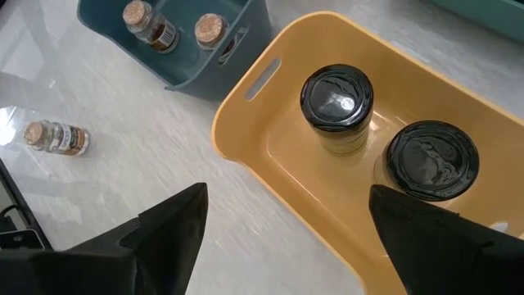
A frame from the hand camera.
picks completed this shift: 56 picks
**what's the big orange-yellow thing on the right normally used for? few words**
Holding and sorting items

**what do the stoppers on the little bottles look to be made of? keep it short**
Cork

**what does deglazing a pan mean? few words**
Loosening browned bits with liquid

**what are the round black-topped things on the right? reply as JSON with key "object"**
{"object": "jars with black lids"}

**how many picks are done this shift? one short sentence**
56 picks have been completed this shift.

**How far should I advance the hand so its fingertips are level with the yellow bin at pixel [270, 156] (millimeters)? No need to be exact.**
Approx. 156 millimetres.

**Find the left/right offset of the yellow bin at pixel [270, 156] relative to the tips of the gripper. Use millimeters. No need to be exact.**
About 4 millimetres to the left.

